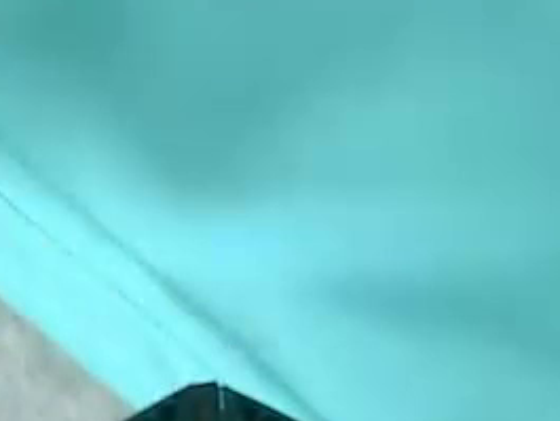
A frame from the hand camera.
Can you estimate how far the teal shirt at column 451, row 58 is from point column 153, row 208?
5.3 cm.
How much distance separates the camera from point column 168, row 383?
17.1 cm.
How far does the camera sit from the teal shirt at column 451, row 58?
15.0 cm.
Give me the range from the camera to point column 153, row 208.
15.6 cm.
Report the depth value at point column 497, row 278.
16.4 cm.
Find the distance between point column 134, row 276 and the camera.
16.2 cm.
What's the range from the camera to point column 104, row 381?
17.2 cm.
